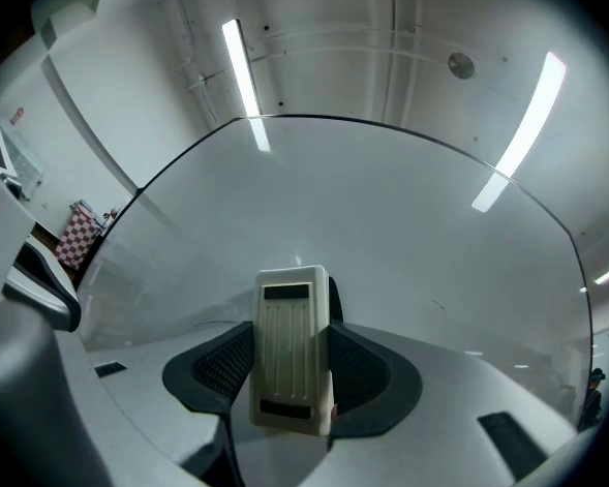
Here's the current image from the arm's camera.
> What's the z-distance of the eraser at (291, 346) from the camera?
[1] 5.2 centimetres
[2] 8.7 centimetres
2
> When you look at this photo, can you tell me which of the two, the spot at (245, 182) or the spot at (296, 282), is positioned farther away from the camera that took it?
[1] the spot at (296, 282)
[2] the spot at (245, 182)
2
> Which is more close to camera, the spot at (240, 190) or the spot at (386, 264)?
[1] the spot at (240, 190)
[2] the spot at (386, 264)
2
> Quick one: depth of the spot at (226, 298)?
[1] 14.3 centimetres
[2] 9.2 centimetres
1
